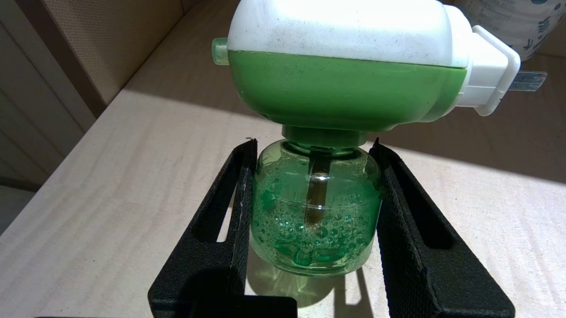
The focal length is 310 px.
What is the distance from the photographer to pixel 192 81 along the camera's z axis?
230 millimetres

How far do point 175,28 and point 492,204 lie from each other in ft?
0.905

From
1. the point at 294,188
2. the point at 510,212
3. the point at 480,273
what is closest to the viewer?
the point at 480,273

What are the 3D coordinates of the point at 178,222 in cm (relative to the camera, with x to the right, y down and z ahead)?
(-5.6, 3.4, 16.4)

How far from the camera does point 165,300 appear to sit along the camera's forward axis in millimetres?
66

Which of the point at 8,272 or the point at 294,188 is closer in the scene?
the point at 294,188

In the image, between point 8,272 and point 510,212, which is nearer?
point 8,272

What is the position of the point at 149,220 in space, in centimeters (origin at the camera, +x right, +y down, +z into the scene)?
(-7.2, 3.3, 16.4)

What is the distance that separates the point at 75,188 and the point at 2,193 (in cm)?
115.8

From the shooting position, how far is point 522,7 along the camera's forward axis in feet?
0.617

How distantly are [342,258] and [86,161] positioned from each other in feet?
0.538

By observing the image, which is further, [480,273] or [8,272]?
[8,272]

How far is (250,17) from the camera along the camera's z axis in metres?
0.084

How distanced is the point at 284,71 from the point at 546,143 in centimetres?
22.0

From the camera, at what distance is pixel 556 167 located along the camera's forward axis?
195mm

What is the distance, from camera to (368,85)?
0.271ft

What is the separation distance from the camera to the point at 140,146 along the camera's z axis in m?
0.193

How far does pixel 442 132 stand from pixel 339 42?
16.2 cm

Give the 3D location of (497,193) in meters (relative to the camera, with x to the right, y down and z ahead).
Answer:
(0.130, 0.021, 0.182)

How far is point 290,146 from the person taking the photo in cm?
10.8

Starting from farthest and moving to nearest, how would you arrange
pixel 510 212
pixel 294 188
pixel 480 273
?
pixel 510 212, pixel 294 188, pixel 480 273

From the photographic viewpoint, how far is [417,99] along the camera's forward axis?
85mm

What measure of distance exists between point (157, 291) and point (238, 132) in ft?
0.467
